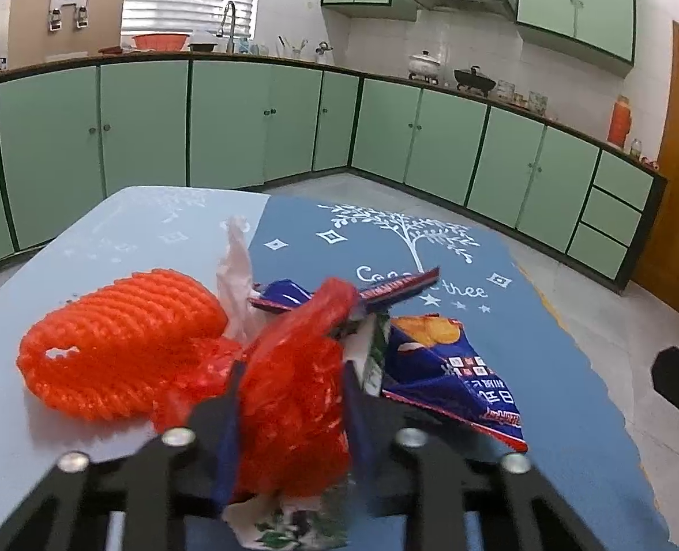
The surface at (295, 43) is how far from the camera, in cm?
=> It's roughly 229.2 cm from the lens.
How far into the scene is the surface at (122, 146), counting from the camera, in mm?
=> The depth is 1216 mm.
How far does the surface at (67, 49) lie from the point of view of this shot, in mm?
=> Estimated at 929 mm.
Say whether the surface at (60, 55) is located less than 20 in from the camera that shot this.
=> Nope.
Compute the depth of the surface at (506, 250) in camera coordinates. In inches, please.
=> About 17.7 in.
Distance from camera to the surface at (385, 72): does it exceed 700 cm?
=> Nope.
